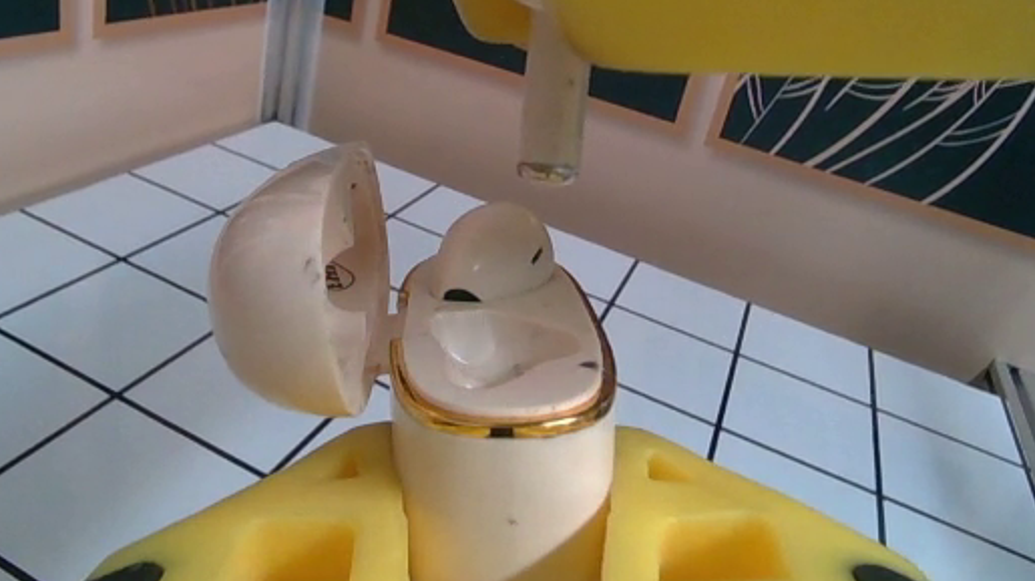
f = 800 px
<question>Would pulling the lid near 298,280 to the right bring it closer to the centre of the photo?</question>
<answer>Yes</answer>
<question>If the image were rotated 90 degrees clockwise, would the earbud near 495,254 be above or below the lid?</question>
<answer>Below</answer>
